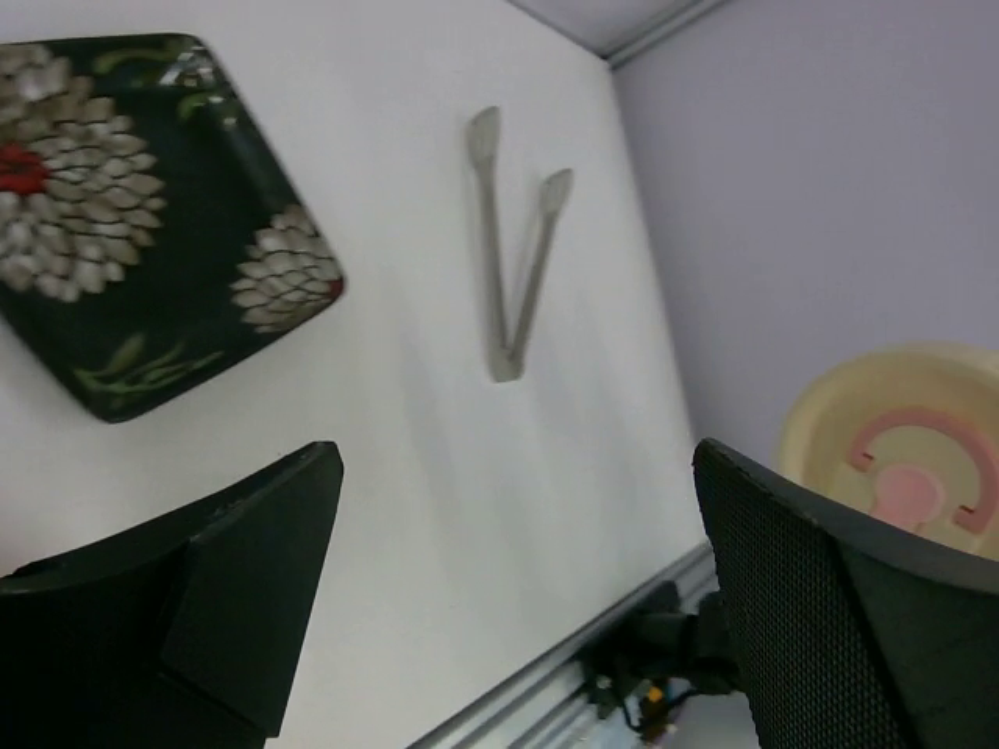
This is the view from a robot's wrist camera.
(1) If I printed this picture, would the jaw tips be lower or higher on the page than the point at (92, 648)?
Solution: Higher
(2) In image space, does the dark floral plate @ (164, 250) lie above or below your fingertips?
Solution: Above
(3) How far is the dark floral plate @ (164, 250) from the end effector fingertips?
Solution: Roughly 30.9 cm
